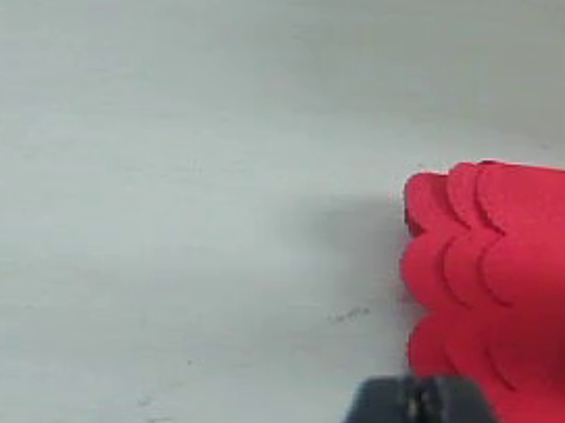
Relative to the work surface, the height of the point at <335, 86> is 0.0 cm.
